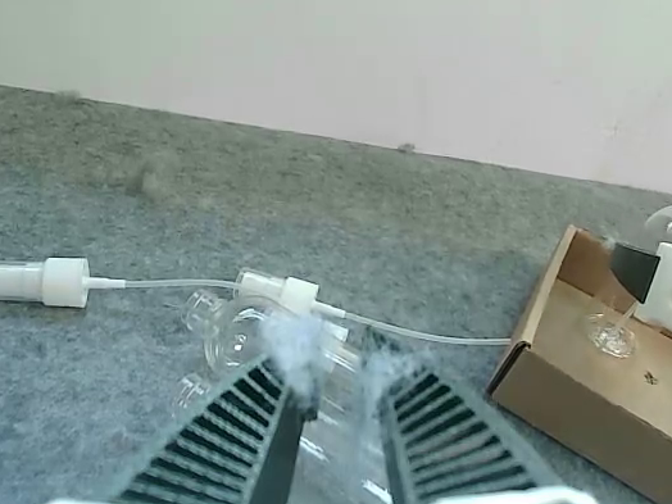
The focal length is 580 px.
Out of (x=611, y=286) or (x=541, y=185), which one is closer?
(x=611, y=286)

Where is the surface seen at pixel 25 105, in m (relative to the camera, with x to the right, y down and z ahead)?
(-0.209, -0.098, 0.392)

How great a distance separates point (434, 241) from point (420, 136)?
0.136 meters

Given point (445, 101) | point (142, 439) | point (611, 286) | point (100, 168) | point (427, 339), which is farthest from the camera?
point (445, 101)

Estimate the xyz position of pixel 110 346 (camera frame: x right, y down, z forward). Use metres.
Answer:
(-0.101, 0.042, 0.259)

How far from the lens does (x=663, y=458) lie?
0.259 m

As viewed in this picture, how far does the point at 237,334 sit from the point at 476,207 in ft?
0.817

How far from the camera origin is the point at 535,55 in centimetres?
47.7

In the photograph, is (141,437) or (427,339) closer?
(141,437)

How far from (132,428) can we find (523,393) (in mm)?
181

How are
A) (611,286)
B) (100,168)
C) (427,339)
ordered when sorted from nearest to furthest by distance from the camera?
1. (427,339)
2. (100,168)
3. (611,286)

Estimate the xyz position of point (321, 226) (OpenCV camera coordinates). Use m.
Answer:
(-0.010, -0.017, 0.379)

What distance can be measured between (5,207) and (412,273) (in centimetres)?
23.5

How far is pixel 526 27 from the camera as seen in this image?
0.461m

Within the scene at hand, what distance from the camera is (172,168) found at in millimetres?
383

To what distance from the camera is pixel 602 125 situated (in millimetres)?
533

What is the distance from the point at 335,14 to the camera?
1.396 ft

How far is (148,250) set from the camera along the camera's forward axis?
0.315m

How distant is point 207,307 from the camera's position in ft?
0.966

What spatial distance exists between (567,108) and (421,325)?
295 mm

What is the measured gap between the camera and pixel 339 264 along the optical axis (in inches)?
13.90

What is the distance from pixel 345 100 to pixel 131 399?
30.6 centimetres

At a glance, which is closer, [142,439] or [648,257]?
[142,439]
